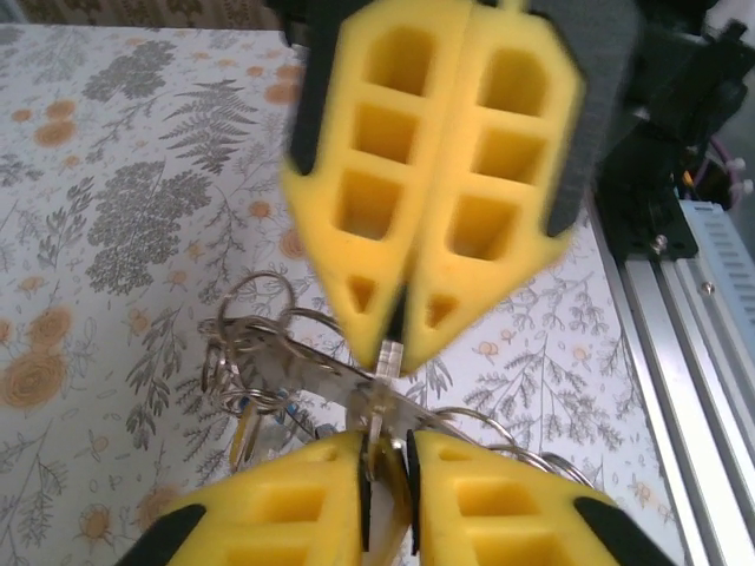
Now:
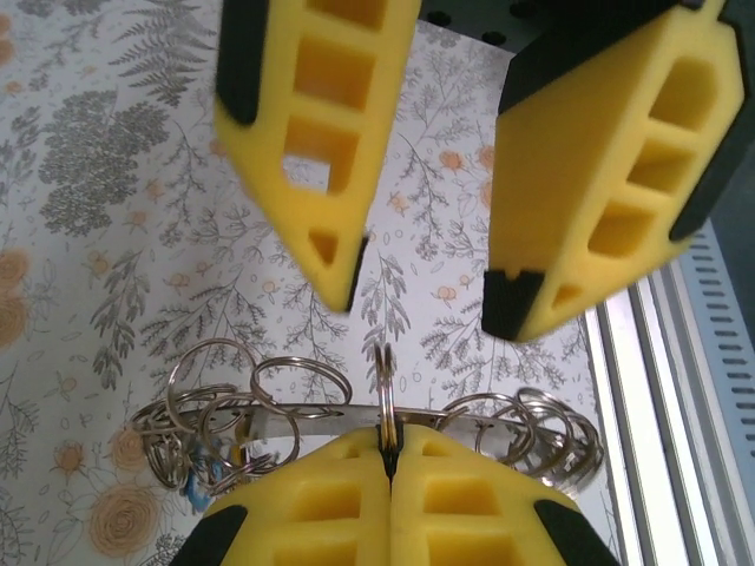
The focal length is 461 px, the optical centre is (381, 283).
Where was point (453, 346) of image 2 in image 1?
[498, 403]
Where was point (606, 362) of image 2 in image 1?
[666, 421]
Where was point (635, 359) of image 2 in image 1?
[697, 417]
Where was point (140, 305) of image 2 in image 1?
[177, 363]
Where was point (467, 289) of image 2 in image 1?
[509, 344]
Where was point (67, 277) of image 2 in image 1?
[107, 334]
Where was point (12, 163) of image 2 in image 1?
[64, 227]
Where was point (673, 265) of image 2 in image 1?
[724, 318]
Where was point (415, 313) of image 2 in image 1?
[457, 369]
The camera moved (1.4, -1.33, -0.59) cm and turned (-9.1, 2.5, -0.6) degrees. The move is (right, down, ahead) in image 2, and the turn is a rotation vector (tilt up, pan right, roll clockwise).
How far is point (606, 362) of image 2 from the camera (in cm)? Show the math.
In image 1: (666, 421)
Lens distortion: small
Corrected for the turn = (666, 421) rotated by (9.1, -2.5, 0.6) degrees = (629, 344)
Disparity in x = 629 − 606 = 23 px
Pixels from centre = 629 − 381 = 248 px
Depth = (focal length × move right − pixels from centre × move ahead) / disparity = (461 × 1.4 − 248 × (-0.59)) / 23 = (645.4 − (-146.32)) / 23 = 791.72 / 23 = 34.4 cm
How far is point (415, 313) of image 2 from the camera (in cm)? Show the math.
In image 1: (457, 369)
Lens distortion: small
Corrected for the turn = (457, 369) rotated by (9.1, -2.5, 0.6) degrees = (435, 295)
Disparity in x = 435 − 415 = 20 px
Pixels from centre = 435 − 381 = 54 px
Depth = (focal length × move right − pixels from centre × move ahead) / disparity = (461 × 1.4 − 54 × (-0.59)) / 20 = (645.4 − (-31.86)) / 20 = 677.26 / 20 = 33.9 cm
